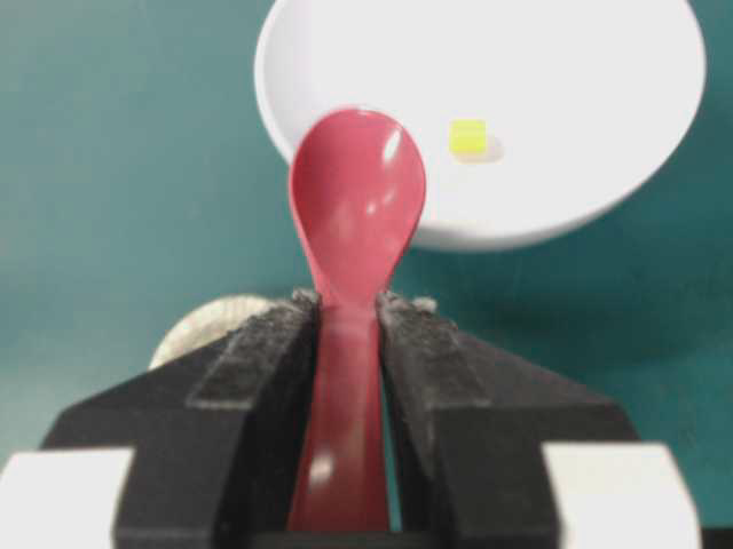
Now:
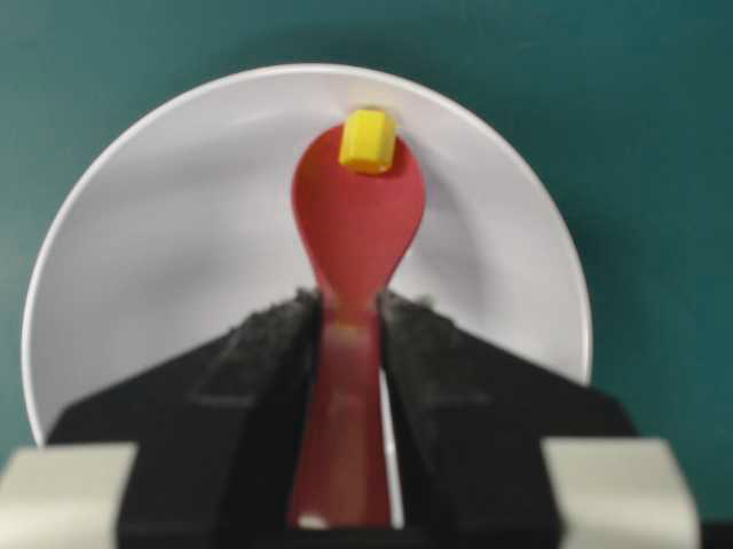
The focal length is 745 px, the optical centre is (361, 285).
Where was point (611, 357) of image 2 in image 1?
[711, 160]
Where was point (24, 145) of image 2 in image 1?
[219, 39]
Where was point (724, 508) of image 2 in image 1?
out of view
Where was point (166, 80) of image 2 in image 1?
out of view
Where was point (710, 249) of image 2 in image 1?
out of view
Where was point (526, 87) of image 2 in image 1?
out of view
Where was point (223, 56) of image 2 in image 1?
out of view
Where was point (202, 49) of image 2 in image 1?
out of view
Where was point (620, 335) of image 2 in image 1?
[716, 146]
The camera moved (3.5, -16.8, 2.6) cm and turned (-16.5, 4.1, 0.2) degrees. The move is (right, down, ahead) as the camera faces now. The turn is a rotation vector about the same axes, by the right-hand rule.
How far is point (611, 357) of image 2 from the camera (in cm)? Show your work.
Same point in image 1: (711, 160)
Lens distortion: small
With the camera's turn undone = (711, 160) rotated by (16.5, -4.1, -0.2) degrees = (676, -72)
Parallax in y = -72 - 357 = -429 px
Pixels from centre = -72 - 285 = -357 px
Depth = (focal length · move down - pixels from centre · move ahead) / parallax = (745 · (-16.8) - (-357) · 2.6) / (-429) = (-12516 - (-928.2)) / (-429) = -11587.8 / (-429) = 27.0 cm
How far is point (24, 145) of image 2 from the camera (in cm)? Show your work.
Same point in image 1: (219, 39)
Lens distortion: small
With the camera's turn undone = (219, 39) rotated by (16.5, -4.1, -0.2) degrees = (134, -239)
Parallax in y = -239 - 145 = -384 px
Pixels from centre = -239 - 285 = -524 px
Depth = (focal length · move down - pixels from centre · move ahead) / parallax = (745 · (-16.8) - (-524) · 2.6) / (-384) = (-12516 - (-1362.4)) / (-384) = -11153.6 / (-384) = 29.0 cm
